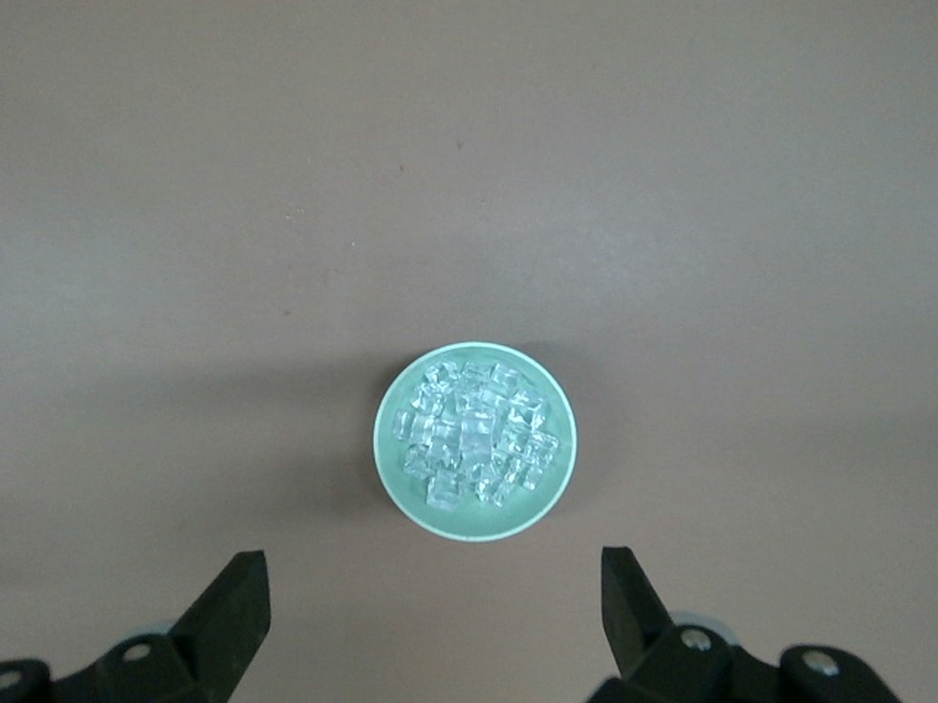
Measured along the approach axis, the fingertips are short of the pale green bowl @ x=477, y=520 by 22.4 cm.
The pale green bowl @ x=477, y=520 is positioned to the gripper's right.
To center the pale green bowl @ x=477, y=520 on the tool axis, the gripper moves 1.6 cm to the right and 8.4 cm down.
